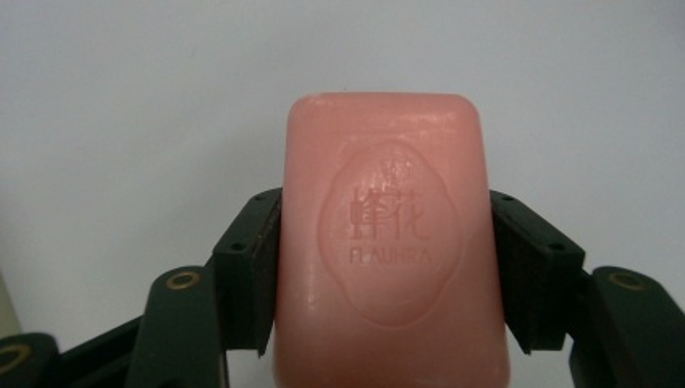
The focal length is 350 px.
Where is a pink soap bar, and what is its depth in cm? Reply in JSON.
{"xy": [391, 320], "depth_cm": 6.8}
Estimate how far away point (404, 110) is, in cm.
7.9
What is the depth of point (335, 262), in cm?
7.1
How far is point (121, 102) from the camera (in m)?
0.169
